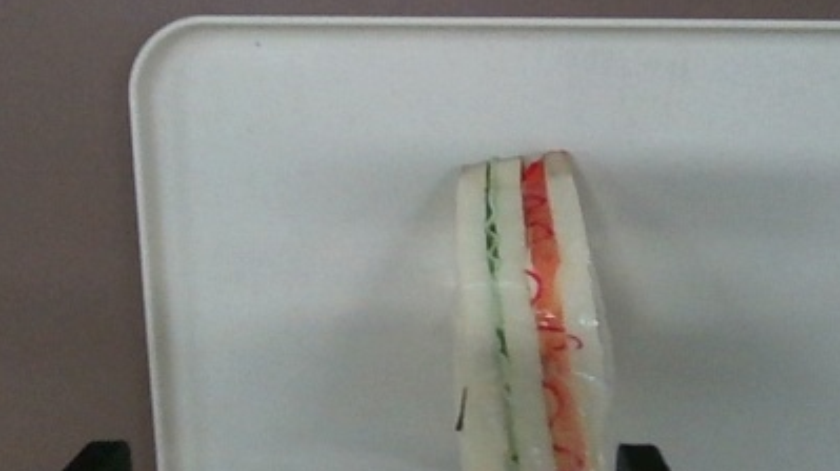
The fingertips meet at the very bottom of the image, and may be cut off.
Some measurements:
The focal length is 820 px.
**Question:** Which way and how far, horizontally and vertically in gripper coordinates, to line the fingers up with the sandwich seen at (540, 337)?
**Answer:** 4.9 cm to the right and 2.3 cm down.

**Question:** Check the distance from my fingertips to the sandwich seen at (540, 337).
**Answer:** Approximately 14.4 cm.

